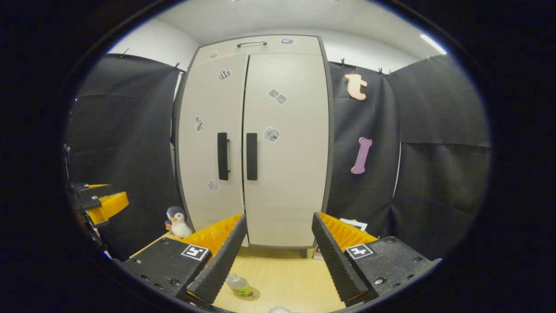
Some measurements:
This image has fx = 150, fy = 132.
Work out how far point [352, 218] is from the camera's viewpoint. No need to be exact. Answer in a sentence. From the viewpoint of this photo, point [352, 218] is 96 centimetres away.
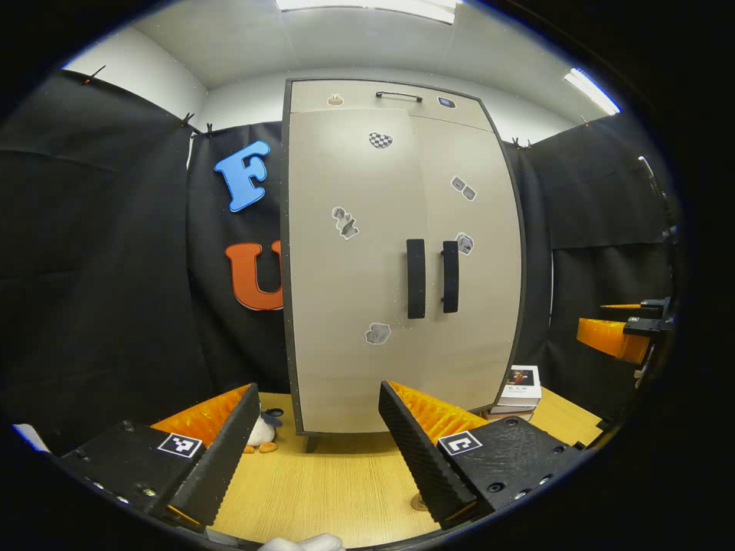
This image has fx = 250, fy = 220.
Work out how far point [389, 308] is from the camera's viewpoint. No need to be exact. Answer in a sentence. From the viewpoint of this photo, point [389, 308] is 42 centimetres away.
